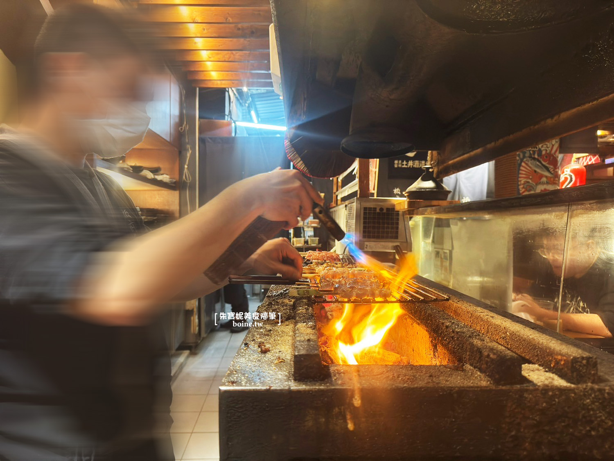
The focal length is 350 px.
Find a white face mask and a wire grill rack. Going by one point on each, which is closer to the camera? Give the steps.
White face mask: pixel (114, 131), depth ≈ 61.8 cm
Wire grill rack: pixel (396, 286), depth ≈ 83.0 cm
Comparison: 61.8 < 83.0
Answer: white face mask
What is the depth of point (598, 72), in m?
0.553
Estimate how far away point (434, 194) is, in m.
1.229
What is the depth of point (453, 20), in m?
0.554
